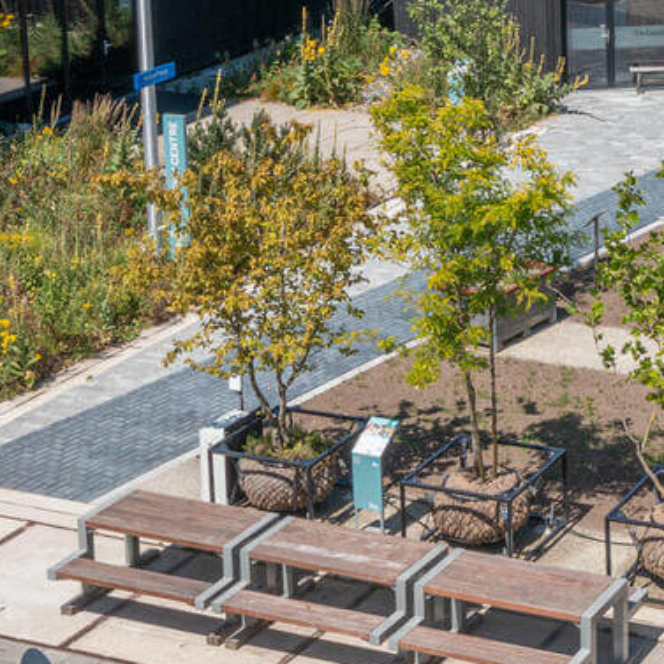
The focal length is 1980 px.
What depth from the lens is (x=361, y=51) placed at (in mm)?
28710

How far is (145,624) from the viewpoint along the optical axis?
1345 centimetres

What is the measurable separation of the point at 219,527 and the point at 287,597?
2.59 feet

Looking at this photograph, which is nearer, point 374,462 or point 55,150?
point 374,462

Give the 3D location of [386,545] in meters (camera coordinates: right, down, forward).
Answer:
(0.37, 1.40, 13.27)

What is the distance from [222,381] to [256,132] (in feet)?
16.9

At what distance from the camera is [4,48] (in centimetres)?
2538

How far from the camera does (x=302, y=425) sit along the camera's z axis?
52.3ft

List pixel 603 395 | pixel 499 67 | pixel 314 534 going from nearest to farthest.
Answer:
pixel 314 534 → pixel 603 395 → pixel 499 67

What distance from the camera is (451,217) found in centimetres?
1373

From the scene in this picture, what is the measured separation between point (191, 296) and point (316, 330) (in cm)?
95

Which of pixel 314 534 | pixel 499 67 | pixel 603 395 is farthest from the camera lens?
pixel 499 67

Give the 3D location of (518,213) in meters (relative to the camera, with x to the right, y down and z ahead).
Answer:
(1.29, -0.81, 13.64)

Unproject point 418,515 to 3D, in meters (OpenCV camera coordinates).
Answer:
(0.65, 1.36, 14.96)

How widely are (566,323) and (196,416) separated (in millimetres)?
4013

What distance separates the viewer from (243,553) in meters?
13.3

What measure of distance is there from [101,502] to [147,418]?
222 cm

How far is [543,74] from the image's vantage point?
27.2 m

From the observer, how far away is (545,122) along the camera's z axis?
26279mm

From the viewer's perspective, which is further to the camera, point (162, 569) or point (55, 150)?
point (55, 150)

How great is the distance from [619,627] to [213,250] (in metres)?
4.15

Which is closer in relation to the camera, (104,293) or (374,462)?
(374,462)

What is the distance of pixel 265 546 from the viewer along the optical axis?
13.2 m
